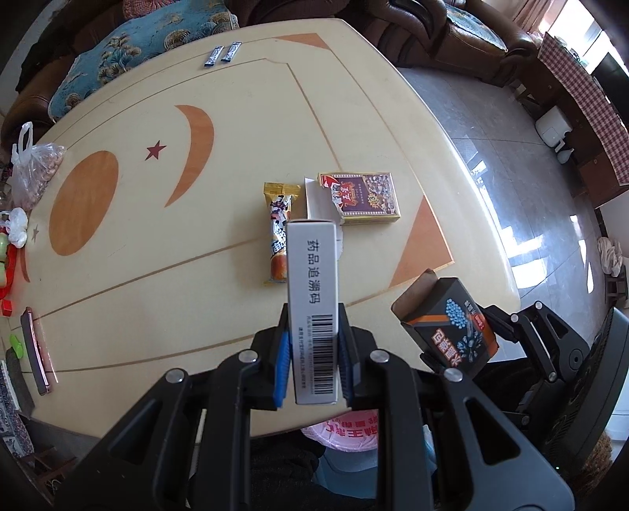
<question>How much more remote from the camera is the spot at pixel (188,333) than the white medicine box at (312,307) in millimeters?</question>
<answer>138 millimetres</answer>
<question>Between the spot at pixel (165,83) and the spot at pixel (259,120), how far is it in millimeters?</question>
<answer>265 millimetres</answer>
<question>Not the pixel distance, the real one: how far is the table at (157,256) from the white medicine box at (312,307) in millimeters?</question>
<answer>246 millimetres</answer>
